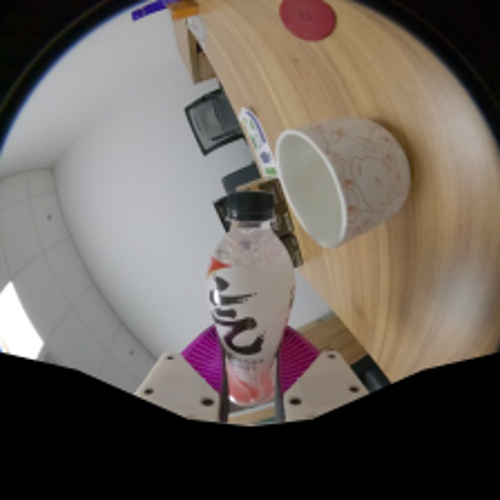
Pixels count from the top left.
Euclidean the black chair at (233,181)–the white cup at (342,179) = 136.4 centimetres
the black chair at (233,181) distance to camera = 135.7 centimetres
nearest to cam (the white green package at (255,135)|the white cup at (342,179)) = the white cup
